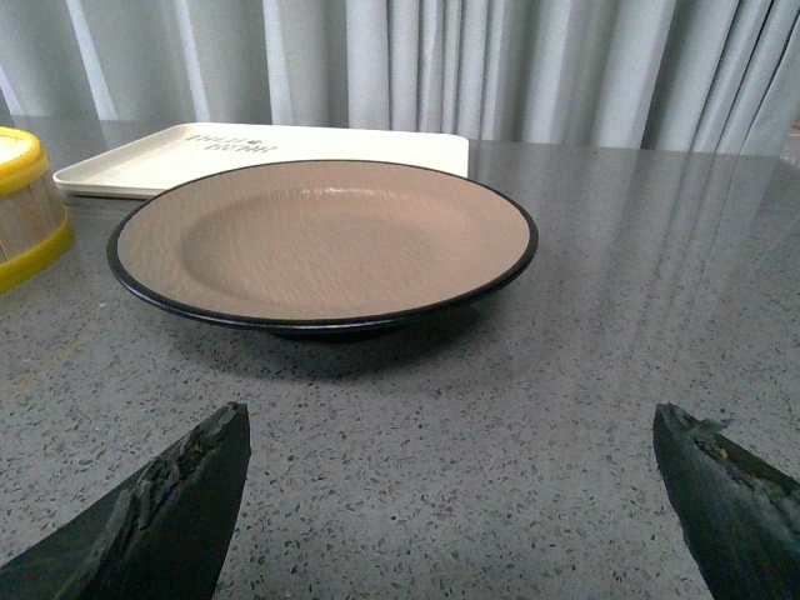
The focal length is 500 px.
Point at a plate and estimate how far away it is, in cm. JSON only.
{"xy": [304, 246], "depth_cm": 30.6}
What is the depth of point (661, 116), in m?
0.656
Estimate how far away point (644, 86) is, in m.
0.623
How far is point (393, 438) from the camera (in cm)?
19.9
